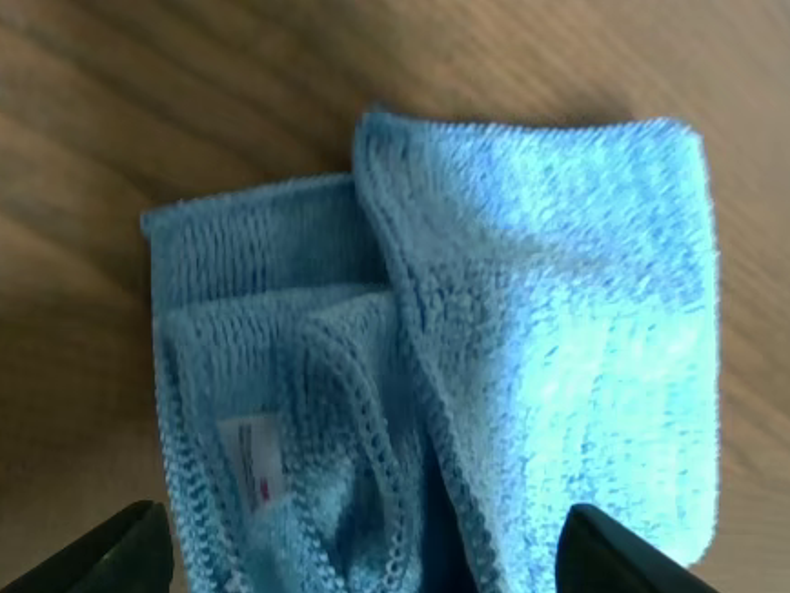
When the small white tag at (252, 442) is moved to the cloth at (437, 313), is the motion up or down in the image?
up

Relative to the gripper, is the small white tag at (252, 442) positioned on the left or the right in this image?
left

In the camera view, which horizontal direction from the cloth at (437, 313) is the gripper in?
left

